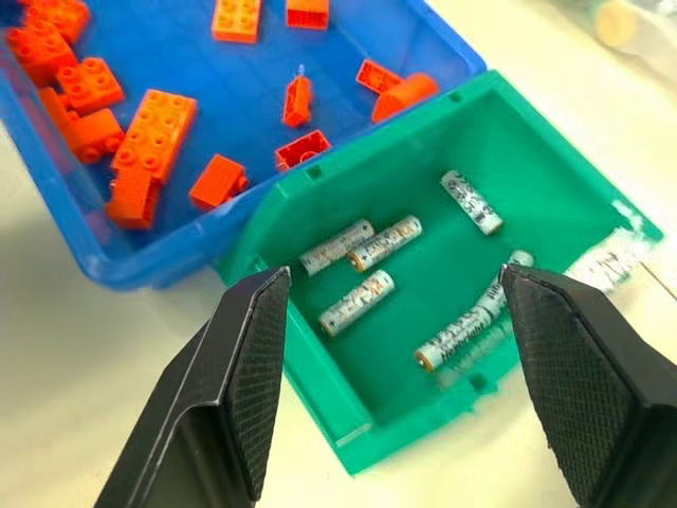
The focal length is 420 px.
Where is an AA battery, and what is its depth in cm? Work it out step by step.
Location: (455, 184)
Opposite edges: (446, 173), (495, 230)
Apparent size = sqrt((495 - 446)^2 + (230 - 173)^2) = 75 px
Real size: about 5.1 cm
Distance = focal length * real size / apparent size = 420 * 5.1 / 75 = 28.6 cm
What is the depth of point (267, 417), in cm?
7.5
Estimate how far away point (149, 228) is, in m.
0.24
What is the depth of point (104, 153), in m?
0.26
